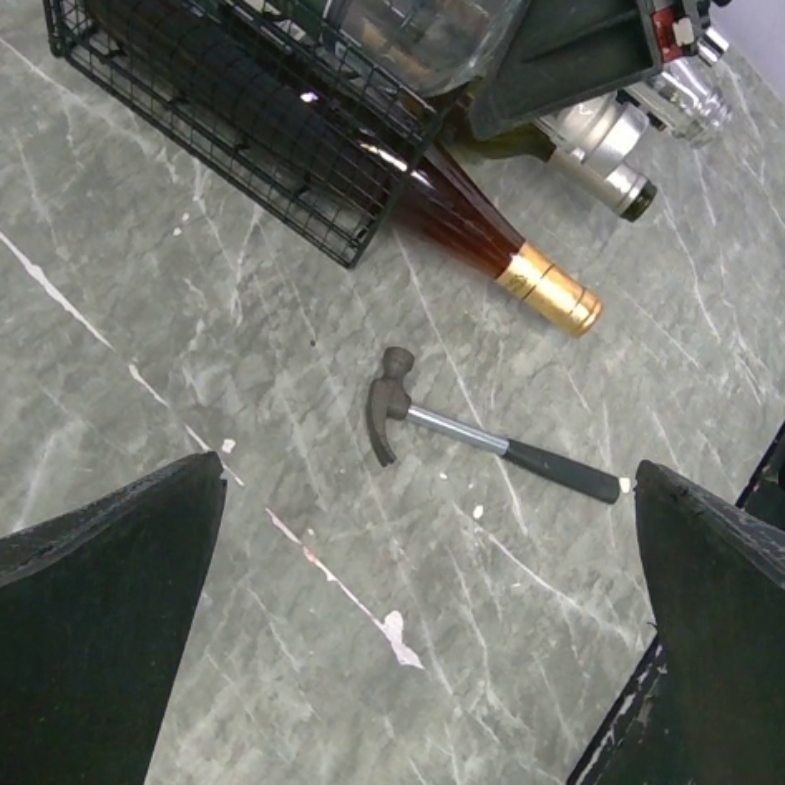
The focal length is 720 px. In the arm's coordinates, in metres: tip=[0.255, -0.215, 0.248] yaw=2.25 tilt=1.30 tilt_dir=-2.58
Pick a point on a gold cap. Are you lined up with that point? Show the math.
Gold cap: pixel (533, 279)
Spot straight below the gripper: (255, 594)
Gap right in the picture ≈ 0.129 m
Gap up in the picture ≈ 0.177 m
Picture right, in the arm's axes = (cos(yaw), sin(yaw)) = (cos(2.25), sin(2.25)) = (-0.628, 0.778)
Picture up, in the arm's axes = (-sin(yaw), cos(yaw)) = (-0.778, -0.628)
Move = gap right × picture right + gap up × picture up = 0.129 × (-0.628, 0.778) + 0.177 × (-0.778, -0.628) = (-0.219, -0.011) m
Goal = tip + move = (0.255, -0.215) + (-0.219, -0.011) = (0.036, -0.226) m
Length of the move = √((-0.219)² + (-0.011)²) = 0.219 m
Lined up (within 0.02 m)? 0.219 ≥ 0.02, so no
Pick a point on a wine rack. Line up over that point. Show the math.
Wine rack: pixel (332, 213)
Spot straight below the gripper: (255, 594)
Gap right in the picture ≈ 0.018 m
Gap up in the picture ≈ 0.218 m
Picture right, in the arm's axes = (cos(yaw), sin(yaw)) = (cos(2.25), sin(2.25)) = (-0.628, 0.778)
Picture up, in the arm's axes = (-sin(yaw), cos(yaw)) = (-0.778, -0.628)
Move = gap right × picture right + gap up × picture up = 0.018 × (-0.628, 0.778) + 0.218 × (-0.778, -0.628) = (-0.181, -0.123) m
Goal = tip + move = (0.255, -0.215) + (-0.181, -0.123) = (0.074, -0.338) m
Length of the move = √((-0.181)² + (-0.123)²) = 0.219 m
Lined up already (within 0.02 m)? 0.219 ≥ 0.02, so no
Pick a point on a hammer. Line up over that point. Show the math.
Hammer: pixel (392, 404)
Spot straight below the gripper: (255, 594)
Gap right in the picture ≈ 0.059 m
Gap up in the picture ≈ 0.102 m
Picture right, in the arm's axes = (cos(yaw), sin(yaw)) = (cos(2.25), sin(2.25)) = (-0.628, 0.778)
Picture up, in the arm's axes = (-sin(yaw), cos(yaw)) = (-0.778, -0.628)
Move = gap right × picture right + gap up × picture up = 0.059 × (-0.628, 0.778) + 0.102 × (-0.778, -0.628) = (-0.116, -0.018) m
Goal = tip + move = (0.255, -0.215) + (-0.116, -0.018) = (0.139, -0.233) m
Length of the move = √((-0.116)² + (-0.018)²) = 0.117 m
Lined up already (within 0.02 m)? 0.117 ≥ 0.02, so no
